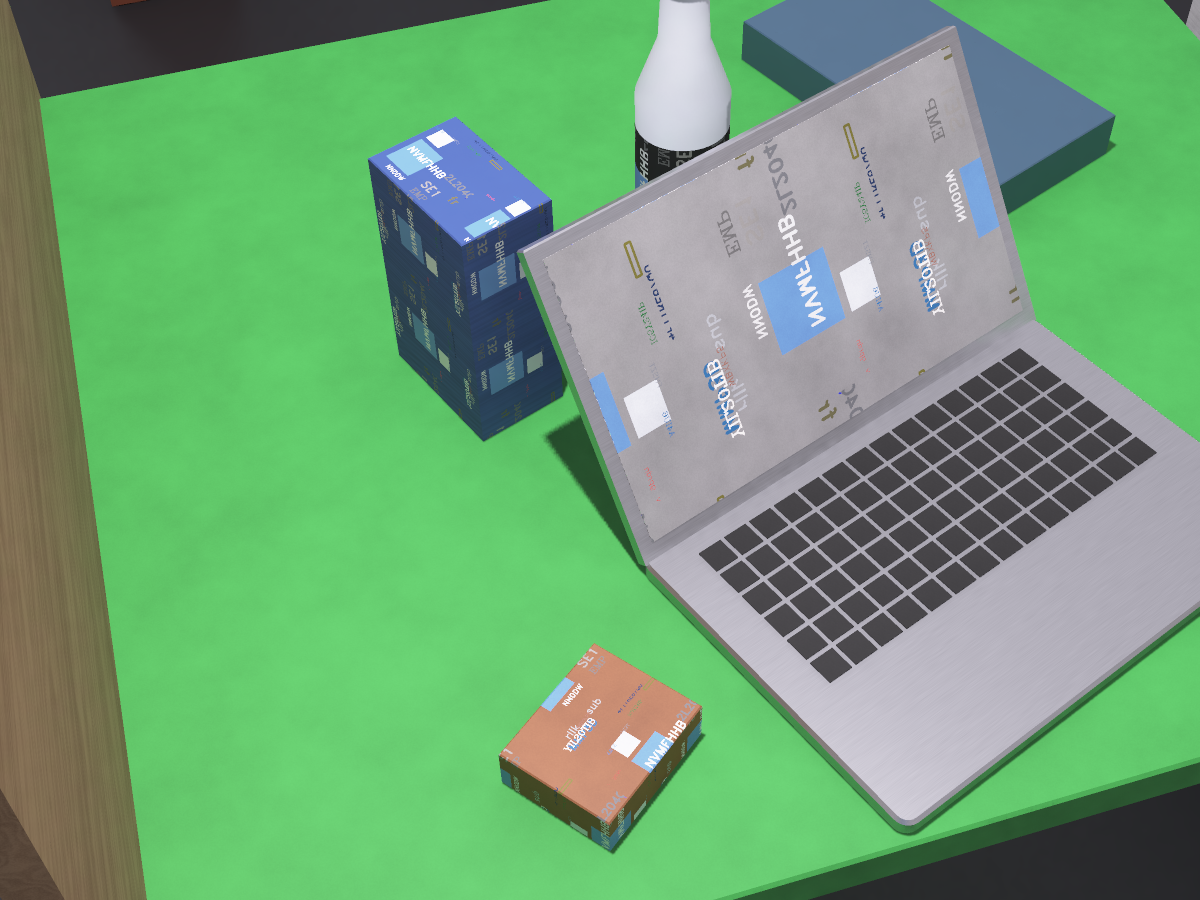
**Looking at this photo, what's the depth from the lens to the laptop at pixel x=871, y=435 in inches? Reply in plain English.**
40.3in or so.

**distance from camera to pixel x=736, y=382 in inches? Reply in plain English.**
That's 38.4in.

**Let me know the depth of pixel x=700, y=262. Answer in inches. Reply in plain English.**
It's roughly 37.4in from the lens.

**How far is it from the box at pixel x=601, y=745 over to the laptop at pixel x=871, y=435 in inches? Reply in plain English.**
Best guess: 10.9in.

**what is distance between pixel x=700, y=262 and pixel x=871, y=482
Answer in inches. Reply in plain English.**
It comes to 6.7in.

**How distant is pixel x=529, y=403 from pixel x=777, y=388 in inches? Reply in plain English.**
roughly 6.3in

